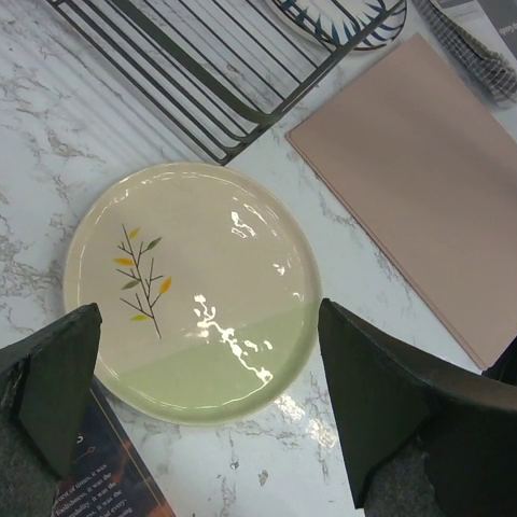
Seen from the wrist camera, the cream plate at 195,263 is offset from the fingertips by twelve millimetres left.
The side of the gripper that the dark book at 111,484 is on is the left.
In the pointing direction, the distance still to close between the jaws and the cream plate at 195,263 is one hundred thirty-seven millimetres.
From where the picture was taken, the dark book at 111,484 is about two hundred seventy millimetres away.
